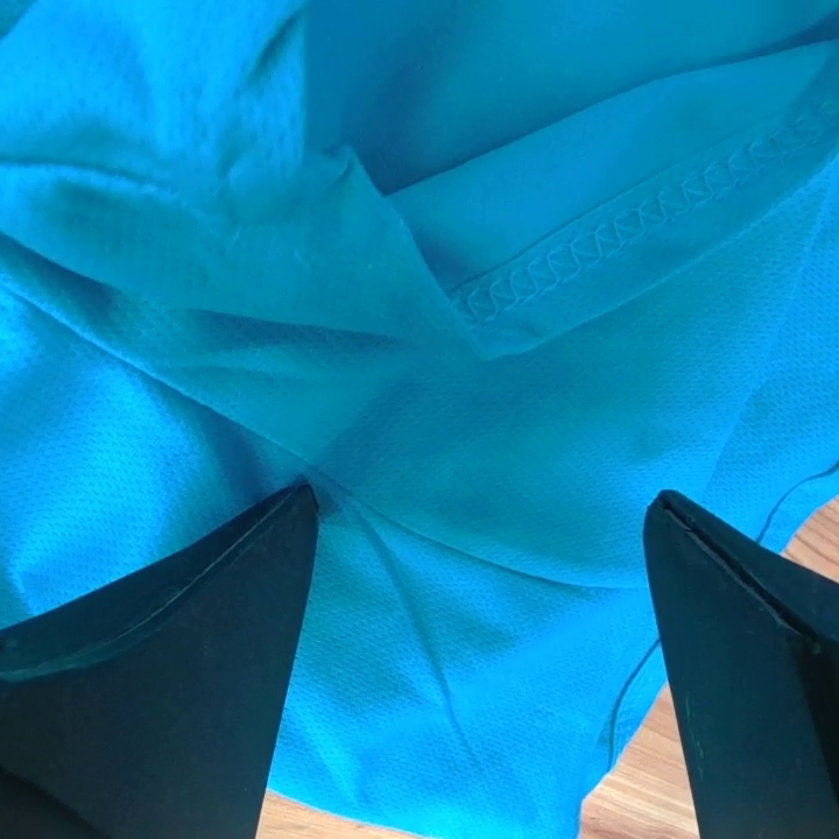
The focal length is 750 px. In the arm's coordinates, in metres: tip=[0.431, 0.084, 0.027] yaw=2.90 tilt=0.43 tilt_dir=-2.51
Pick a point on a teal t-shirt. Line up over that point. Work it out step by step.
Teal t-shirt: pixel (506, 263)
Going straight down, the gripper lands at: (475, 503)
Error right in the picture ≈ 0.008 m
Error up in the picture ≈ 0.046 m
Picture right, in the arm's axes = (cos(yaw), sin(yaw)) = (cos(2.90), sin(2.90)) = (-0.971, 0.239)
Picture up, in the arm's axes = (-sin(yaw), cos(yaw)) = (-0.239, -0.971)
Move = error right × picture right + error up × picture up = 0.008 × (-0.971, 0.239) + 0.046 × (-0.239, -0.971) = (-0.019, -0.043) m
Goal = tip + move = (0.431, 0.084) + (-0.019, -0.043) = (0.412, 0.041) m
Distance to move = √((-0.019)² + (-0.043)²) = 0.047 m
Lined up before the move (within 0.02 m)? 0.047 ≥ 0.02, so no
